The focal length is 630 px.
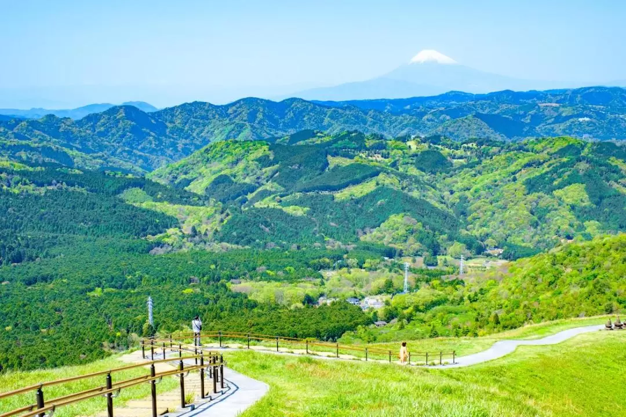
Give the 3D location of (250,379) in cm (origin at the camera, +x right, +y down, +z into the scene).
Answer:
(-345, 940, 3469)

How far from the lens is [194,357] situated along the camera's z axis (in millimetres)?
27703

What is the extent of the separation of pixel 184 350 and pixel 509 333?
44.8 metres

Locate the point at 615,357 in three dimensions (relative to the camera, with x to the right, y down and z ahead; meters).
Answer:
(27.97, 13.73, 58.38)

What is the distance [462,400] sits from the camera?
87.7 feet

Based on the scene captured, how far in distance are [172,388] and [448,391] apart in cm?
1346

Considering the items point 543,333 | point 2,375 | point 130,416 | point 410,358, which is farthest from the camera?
point 543,333

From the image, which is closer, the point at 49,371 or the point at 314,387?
the point at 314,387

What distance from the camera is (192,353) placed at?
151 feet

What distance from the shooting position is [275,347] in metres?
57.1

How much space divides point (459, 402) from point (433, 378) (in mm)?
11552

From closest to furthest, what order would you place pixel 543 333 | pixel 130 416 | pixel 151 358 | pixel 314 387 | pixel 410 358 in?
pixel 130 416 → pixel 314 387 → pixel 151 358 → pixel 410 358 → pixel 543 333

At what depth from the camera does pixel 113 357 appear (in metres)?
52.7

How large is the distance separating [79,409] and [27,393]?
4.95 m

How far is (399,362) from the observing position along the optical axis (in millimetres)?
51656

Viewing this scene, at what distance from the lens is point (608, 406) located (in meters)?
45.3

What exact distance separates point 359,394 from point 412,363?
92.5ft

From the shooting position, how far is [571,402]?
141ft

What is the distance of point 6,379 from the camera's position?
35.7m

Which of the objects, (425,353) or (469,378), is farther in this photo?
(425,353)

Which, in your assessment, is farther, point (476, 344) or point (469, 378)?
point (476, 344)

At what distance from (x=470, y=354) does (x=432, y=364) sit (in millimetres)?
8234

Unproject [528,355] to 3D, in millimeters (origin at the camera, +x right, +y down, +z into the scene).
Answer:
(19705, 13410, 57688)
